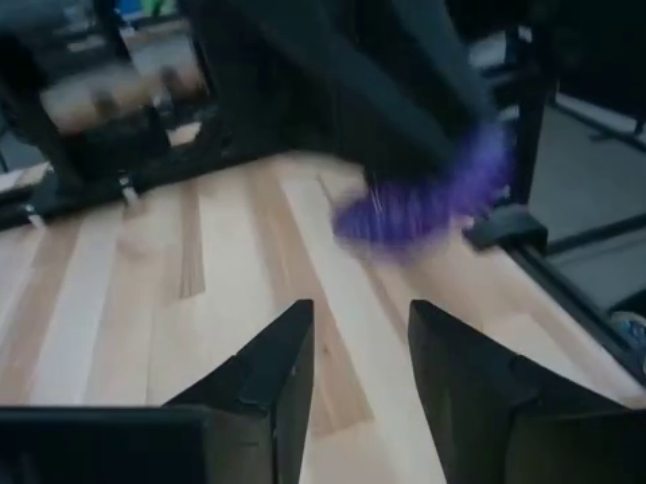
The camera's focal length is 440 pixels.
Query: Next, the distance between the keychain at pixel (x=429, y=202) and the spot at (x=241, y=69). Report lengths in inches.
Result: 2.6 inches
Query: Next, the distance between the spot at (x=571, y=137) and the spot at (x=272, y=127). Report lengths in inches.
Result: 92.6 inches
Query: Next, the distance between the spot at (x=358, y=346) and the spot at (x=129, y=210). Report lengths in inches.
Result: 13.1 inches
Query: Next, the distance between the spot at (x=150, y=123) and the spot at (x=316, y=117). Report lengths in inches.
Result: 2.5 inches
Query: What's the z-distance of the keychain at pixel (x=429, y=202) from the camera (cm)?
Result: The camera is 9.3 centimetres from the keychain at pixel (x=429, y=202).
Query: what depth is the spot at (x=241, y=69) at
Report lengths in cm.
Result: About 12.1 centimetres.
